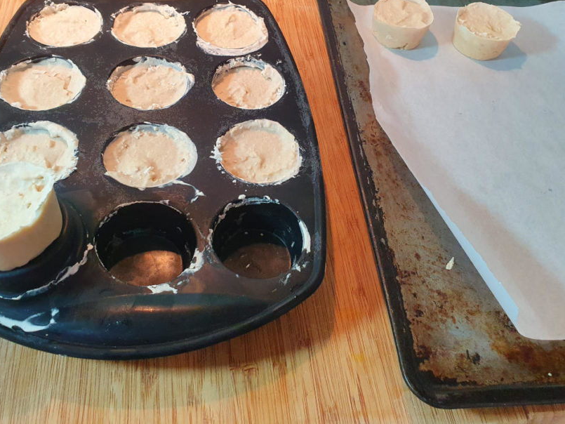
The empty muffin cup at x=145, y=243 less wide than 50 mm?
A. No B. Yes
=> A
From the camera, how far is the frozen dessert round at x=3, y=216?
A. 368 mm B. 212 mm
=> A
